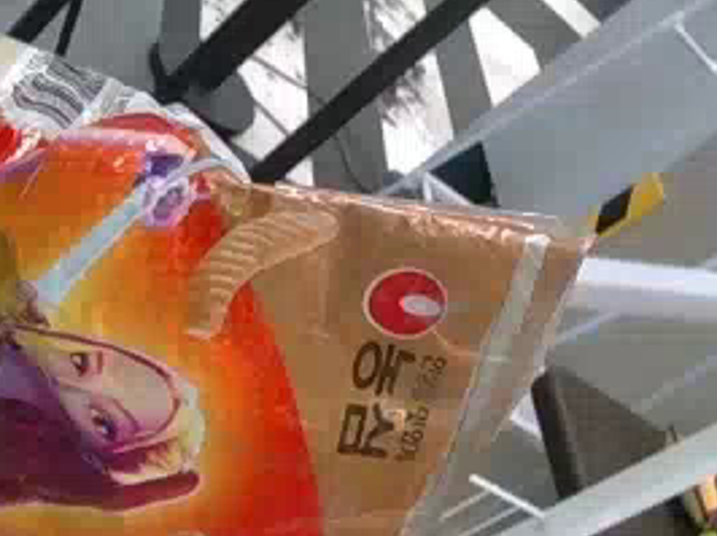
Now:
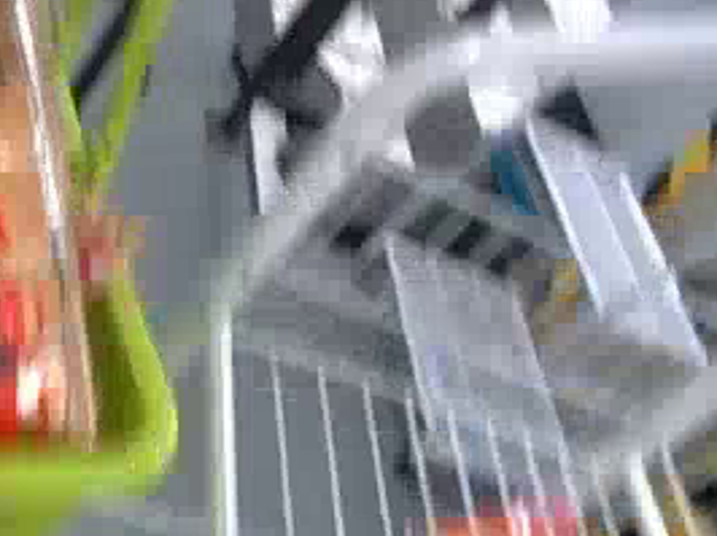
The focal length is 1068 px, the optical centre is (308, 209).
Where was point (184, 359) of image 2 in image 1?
out of view
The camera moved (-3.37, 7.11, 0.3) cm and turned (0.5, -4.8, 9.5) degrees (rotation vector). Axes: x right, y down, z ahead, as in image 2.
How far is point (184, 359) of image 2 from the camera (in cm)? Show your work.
In image 1: out of view, so can't triangulate
Estimated depth ≈ 47.0 cm
